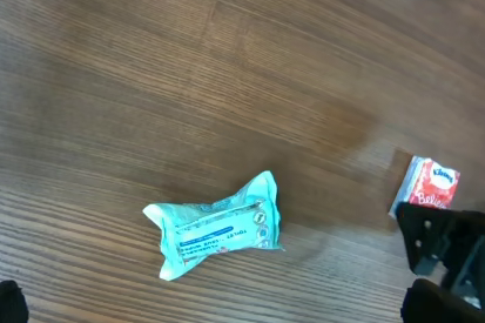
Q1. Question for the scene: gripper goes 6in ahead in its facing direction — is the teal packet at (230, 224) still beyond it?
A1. yes

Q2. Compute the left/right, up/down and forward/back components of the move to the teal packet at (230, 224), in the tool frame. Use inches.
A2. right: 0.5in, then down: 4.8in, then forward: 8.2in

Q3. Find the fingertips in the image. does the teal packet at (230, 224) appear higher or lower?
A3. higher

